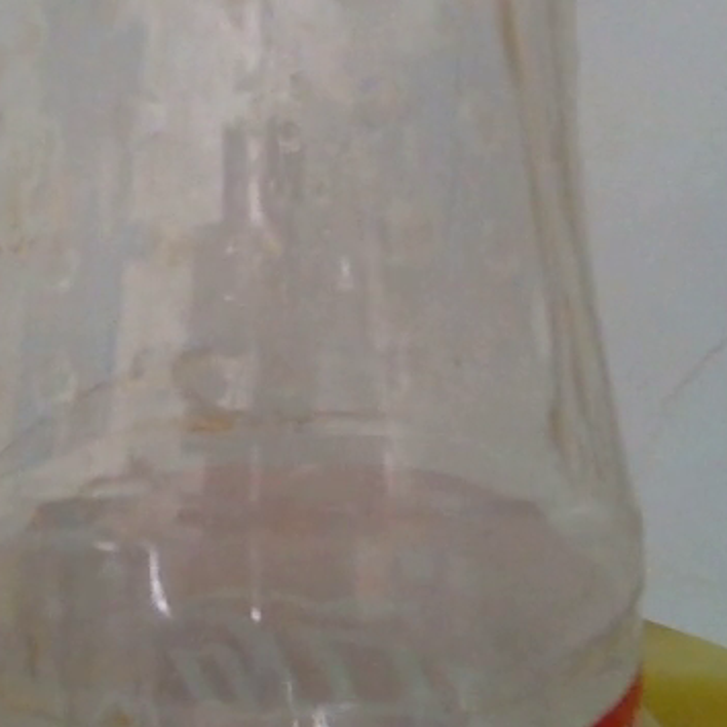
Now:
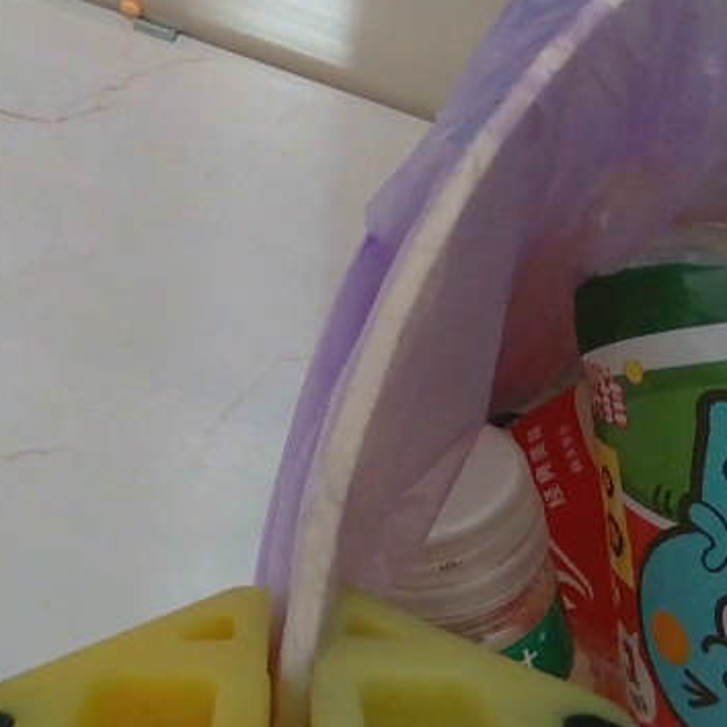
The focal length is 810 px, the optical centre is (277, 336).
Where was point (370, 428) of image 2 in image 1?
moved
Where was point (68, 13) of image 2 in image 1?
out of view
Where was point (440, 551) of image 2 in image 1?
moved
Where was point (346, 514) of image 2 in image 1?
moved
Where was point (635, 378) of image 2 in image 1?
moved
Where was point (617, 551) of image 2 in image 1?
moved
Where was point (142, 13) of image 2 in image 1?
out of view
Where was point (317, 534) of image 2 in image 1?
moved
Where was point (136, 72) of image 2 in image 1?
out of view
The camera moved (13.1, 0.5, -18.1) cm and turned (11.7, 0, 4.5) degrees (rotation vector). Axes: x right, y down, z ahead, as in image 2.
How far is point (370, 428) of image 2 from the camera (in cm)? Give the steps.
Match in image 1: it moved, so can't triangulate
Depth ≈ 7.7 cm
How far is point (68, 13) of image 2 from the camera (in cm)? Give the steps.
Match in image 1: out of view, so can't triangulate
Depth ≈ 42.5 cm
